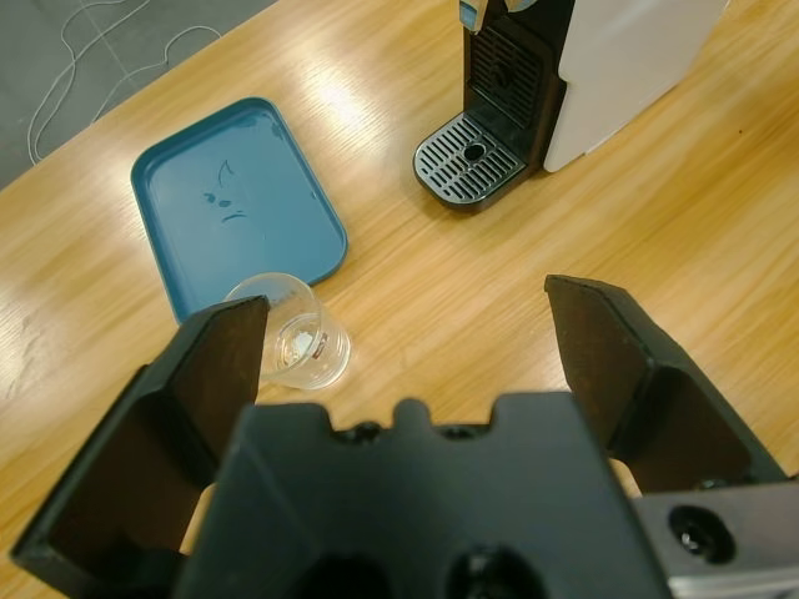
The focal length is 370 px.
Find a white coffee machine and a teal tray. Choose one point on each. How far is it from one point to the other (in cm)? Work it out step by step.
White coffee machine: at (601, 63), depth ≈ 24.2 cm
Teal tray: at (236, 201), depth ≈ 37.1 cm
Difference across the image ≈ 30.3 cm
Depth difference = 37.1 − 24.2 = 12.9 cm
Distance = √(difference across the image² + depth difference²) = √(30.3² + 12.9²) = 32.9 cm
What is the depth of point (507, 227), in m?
0.33
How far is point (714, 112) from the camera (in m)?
0.34
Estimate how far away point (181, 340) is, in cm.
8.5
